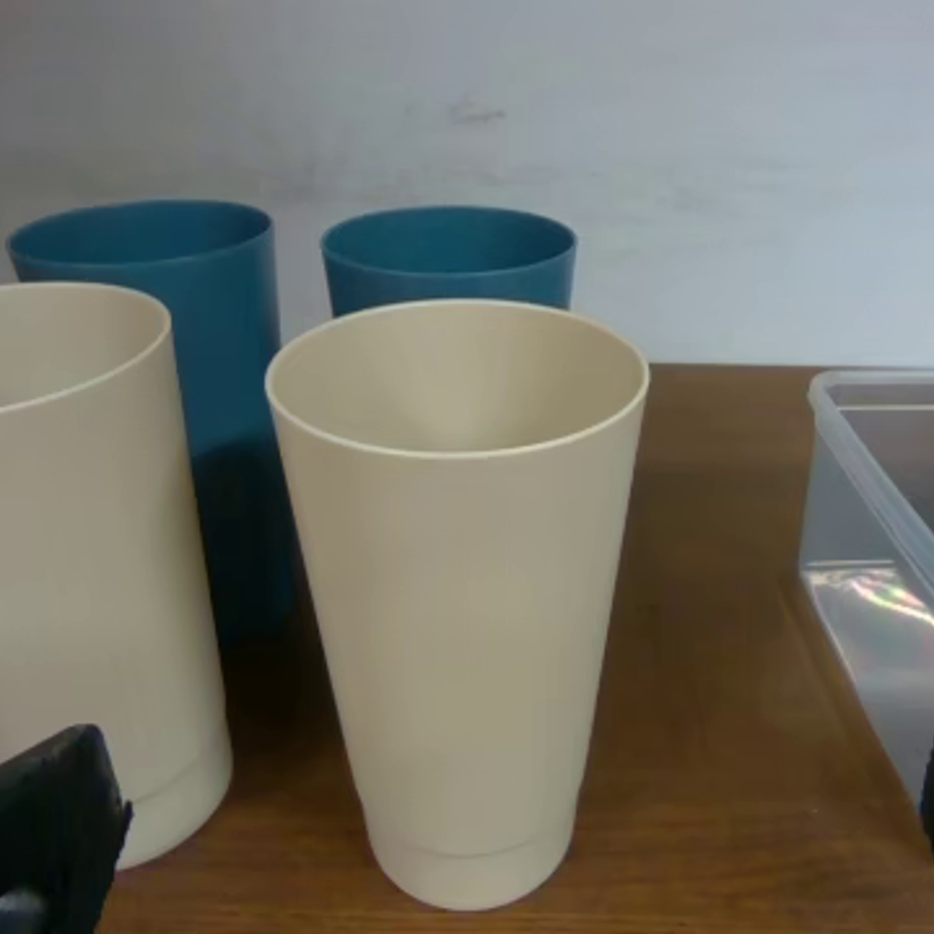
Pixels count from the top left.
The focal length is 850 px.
How far is the blue cup at pixel [193, 276] beyond where the jaws currently end, along the gripper axis?
8.0 inches.
What side-to-side motion aligns the claw with the blue cup at pixel [193, 276]?
Left 4.4 inches.
vertical offset, wrist-cam image, gripper line to the blue cup at pixel [193, 276]
Up 0.3 inches.
